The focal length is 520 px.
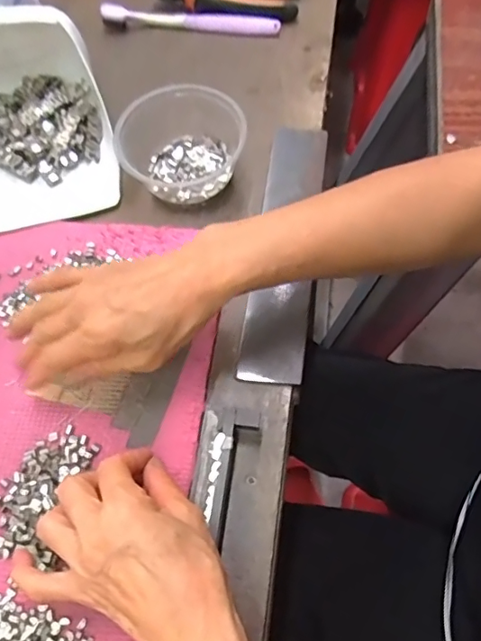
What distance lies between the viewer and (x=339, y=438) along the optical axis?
1.749 feet

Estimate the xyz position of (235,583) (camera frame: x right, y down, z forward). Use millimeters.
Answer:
(-3, 174, 331)

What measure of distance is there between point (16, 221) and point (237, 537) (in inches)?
12.72

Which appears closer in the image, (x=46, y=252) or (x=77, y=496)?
(x=77, y=496)

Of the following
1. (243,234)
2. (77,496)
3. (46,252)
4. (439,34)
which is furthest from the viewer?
(439,34)

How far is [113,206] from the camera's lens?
1.548 ft

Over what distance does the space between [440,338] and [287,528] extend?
73.6 centimetres

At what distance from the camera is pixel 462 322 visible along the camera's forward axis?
113.5 centimetres

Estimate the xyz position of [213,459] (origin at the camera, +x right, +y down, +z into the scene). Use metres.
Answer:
(-0.018, 0.093, 0.341)

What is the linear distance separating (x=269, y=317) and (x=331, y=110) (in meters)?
1.29

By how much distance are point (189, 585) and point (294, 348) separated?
193mm

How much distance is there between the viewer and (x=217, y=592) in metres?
0.27

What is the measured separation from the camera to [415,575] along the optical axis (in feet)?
1.75

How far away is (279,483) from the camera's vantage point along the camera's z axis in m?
0.36

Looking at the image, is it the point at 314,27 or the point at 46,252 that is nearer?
the point at 46,252

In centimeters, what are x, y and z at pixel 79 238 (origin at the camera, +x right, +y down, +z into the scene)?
(-13.5, -6.8, 45.2)

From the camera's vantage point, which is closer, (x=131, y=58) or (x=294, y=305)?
(x=294, y=305)

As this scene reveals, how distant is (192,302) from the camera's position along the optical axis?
0.33 metres

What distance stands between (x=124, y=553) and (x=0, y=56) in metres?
0.47

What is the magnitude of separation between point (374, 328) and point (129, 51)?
468 mm

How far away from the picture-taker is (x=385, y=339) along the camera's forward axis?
2.519 ft

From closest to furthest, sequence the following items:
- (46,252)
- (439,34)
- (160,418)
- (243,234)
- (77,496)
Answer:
(77,496) < (243,234) < (160,418) < (46,252) < (439,34)

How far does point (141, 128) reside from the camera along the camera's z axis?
480 mm
